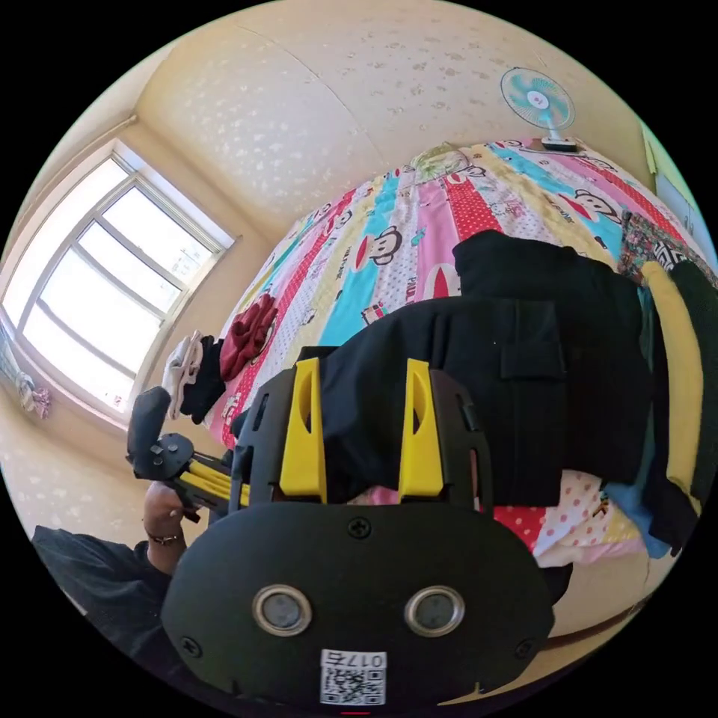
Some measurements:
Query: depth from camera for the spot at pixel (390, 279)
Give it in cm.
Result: Roughly 57.4 centimetres.
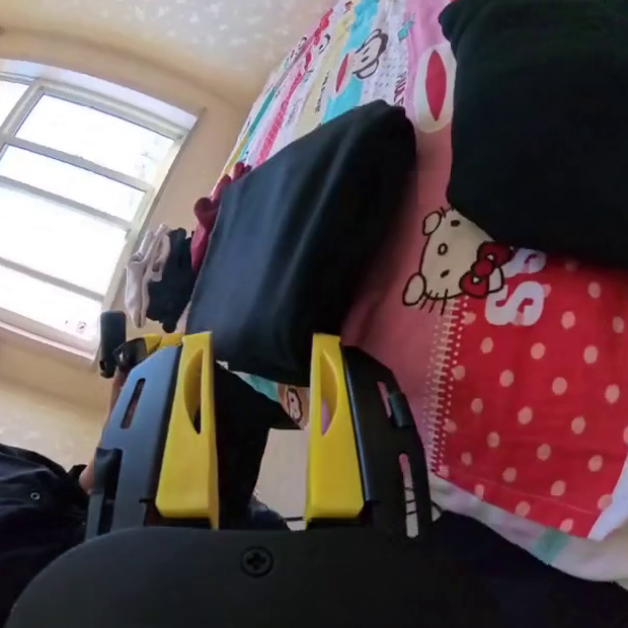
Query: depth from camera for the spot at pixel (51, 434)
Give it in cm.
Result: Roughly 103.7 centimetres.
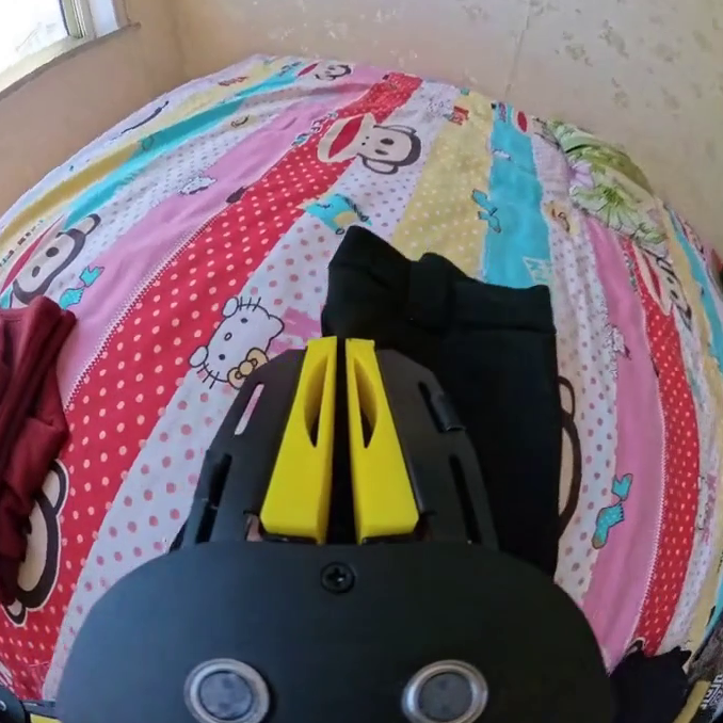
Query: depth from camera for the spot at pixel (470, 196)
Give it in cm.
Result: Roughly 47.6 centimetres.
